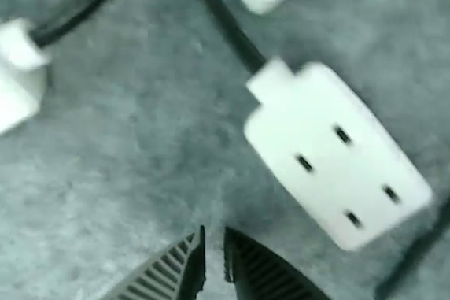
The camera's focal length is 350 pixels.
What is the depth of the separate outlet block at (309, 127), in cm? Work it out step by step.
Actual size ≈ 5.5 cm
Edges: (263, 68), (390, 229)
Apparent size = √((390 - 263)² + (229 - 68)²) = 205 px
Distance = focal length × actual size / apparent size = 350 × 5.5 / 205 = 9.4 cm
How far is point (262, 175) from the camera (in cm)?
11.8
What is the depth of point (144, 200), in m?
0.12
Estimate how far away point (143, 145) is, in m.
0.12
